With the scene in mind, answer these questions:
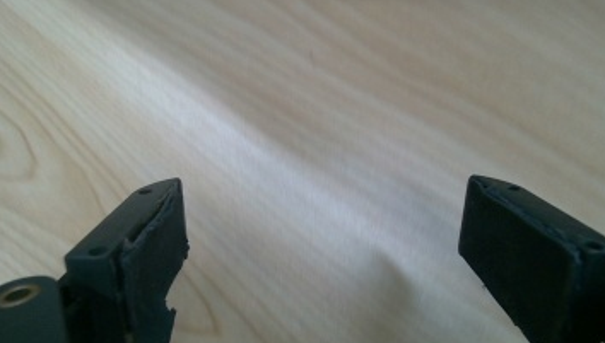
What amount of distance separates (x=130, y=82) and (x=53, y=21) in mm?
43

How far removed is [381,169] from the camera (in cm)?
13.4

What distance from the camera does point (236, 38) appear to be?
150mm

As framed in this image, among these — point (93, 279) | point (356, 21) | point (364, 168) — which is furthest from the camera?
point (356, 21)

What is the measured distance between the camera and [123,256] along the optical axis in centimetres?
6.3

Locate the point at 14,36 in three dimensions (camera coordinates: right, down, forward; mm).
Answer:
(-109, -51, 136)

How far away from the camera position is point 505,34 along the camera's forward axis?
173 mm

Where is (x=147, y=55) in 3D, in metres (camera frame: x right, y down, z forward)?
(-0.060, -0.045, 0.141)

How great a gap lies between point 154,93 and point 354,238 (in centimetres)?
8.9

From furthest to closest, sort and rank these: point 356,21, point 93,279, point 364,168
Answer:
point 356,21
point 364,168
point 93,279

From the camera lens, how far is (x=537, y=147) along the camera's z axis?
149mm

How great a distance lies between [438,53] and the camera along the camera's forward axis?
163 millimetres

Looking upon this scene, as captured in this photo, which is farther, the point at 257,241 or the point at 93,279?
the point at 257,241

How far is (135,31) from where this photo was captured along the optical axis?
145 mm

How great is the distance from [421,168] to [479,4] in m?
0.100

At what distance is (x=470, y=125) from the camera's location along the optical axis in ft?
0.487

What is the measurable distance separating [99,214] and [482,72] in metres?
0.159

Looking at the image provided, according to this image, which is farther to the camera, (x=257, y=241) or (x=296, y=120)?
(x=296, y=120)

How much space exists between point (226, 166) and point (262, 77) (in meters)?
0.040

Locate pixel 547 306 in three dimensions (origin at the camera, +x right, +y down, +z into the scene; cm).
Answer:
(4.6, 2.5, 7.0)

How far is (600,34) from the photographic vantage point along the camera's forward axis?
183mm

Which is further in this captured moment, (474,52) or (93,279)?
(474,52)

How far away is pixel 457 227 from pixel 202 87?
0.105 meters
